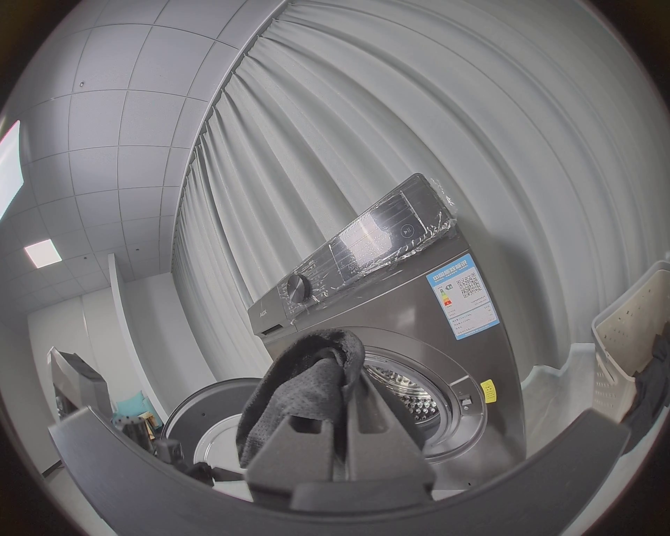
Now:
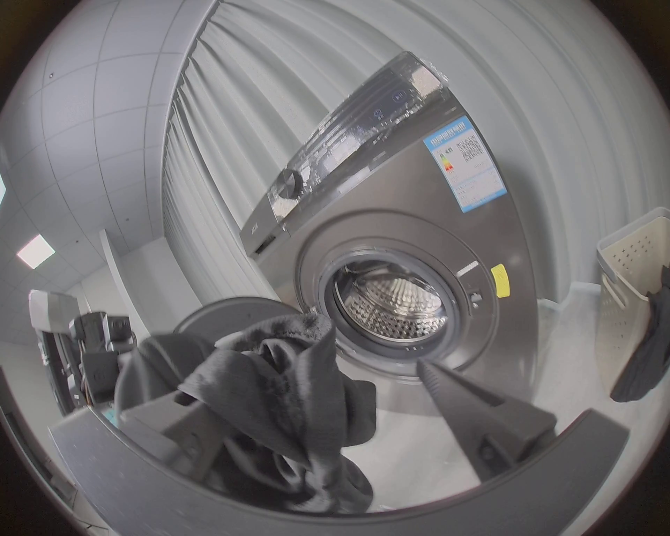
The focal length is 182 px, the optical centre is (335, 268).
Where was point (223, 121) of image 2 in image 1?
[240, 183]
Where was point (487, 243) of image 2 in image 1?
[477, 363]
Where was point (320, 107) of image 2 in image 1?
[332, 185]
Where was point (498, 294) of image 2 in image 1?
[486, 401]
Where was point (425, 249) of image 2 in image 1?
[421, 363]
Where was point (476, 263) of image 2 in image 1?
[467, 376]
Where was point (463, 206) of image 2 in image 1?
[457, 334]
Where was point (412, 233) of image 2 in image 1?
[410, 350]
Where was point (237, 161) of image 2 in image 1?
[250, 223]
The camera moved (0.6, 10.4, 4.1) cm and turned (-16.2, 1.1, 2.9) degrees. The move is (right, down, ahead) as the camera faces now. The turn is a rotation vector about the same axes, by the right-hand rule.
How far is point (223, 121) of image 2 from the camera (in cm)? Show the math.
In image 1: (240, 183)
Lens distortion: too large to triangulate
Depth: about 84.6 cm
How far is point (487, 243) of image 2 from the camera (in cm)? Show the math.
In image 1: (477, 363)
Lens distortion: too large to triangulate
Depth: about 20.7 cm
